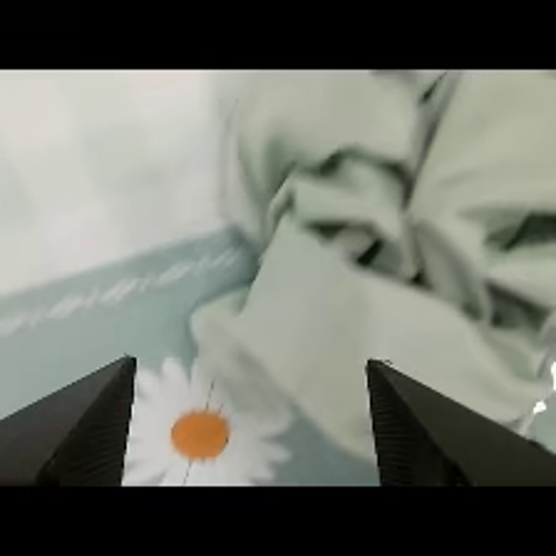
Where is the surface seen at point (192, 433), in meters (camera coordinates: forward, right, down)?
(0.386, -0.043, 0.094)

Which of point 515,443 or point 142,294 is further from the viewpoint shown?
point 142,294

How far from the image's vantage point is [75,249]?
35.1 cm

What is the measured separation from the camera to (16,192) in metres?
0.340

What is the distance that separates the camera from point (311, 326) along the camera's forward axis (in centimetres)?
37.9

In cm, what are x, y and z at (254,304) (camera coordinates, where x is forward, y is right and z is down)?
(37.1, -0.3, 1.0)

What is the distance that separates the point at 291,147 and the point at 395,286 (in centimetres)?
10.8

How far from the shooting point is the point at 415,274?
391mm

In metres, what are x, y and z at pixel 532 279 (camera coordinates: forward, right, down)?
(0.378, 0.173, -0.005)

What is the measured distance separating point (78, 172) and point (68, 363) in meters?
0.116

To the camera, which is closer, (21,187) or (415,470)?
(415,470)

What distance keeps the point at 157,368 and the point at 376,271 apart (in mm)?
151

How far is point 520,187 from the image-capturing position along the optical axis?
14.69 inches

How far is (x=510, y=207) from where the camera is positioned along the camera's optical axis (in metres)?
0.375

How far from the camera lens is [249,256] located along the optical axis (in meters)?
0.365

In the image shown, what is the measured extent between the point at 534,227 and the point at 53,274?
0.304 m

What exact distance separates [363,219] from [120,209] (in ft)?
0.481

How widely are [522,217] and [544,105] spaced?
7.0cm

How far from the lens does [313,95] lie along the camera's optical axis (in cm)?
35.1

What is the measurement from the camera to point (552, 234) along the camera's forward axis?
15.36 inches
